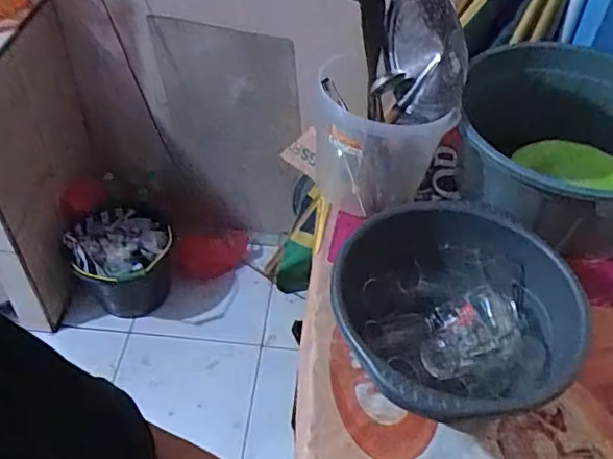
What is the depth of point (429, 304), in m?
0.82
